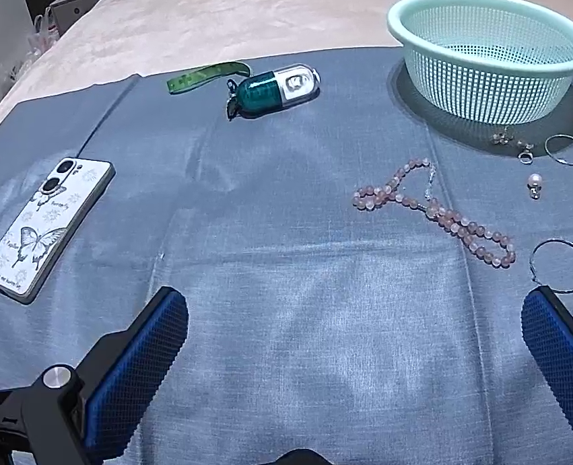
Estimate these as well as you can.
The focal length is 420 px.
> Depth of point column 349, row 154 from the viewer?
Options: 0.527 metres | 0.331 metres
0.331 metres
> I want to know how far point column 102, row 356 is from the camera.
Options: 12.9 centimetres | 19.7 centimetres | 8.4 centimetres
8.4 centimetres
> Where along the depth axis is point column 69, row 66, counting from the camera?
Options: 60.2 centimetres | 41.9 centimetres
60.2 centimetres
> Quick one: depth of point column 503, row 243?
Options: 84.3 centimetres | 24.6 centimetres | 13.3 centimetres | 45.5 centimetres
24.6 centimetres
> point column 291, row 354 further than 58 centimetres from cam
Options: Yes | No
No
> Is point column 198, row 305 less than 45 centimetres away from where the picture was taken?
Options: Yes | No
Yes
